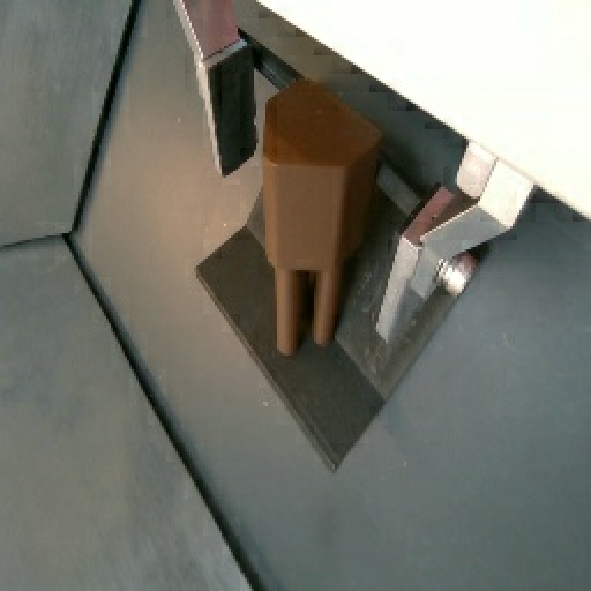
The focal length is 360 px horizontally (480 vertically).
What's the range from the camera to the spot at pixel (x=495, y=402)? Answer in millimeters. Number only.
173
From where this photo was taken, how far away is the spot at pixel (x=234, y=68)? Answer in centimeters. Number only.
13.6
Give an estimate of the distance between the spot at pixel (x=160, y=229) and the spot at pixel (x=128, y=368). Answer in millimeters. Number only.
97
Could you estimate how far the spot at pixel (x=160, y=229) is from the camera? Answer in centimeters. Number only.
29.1
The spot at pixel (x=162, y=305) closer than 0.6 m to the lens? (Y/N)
Y
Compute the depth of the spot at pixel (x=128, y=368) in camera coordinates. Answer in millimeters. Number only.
312
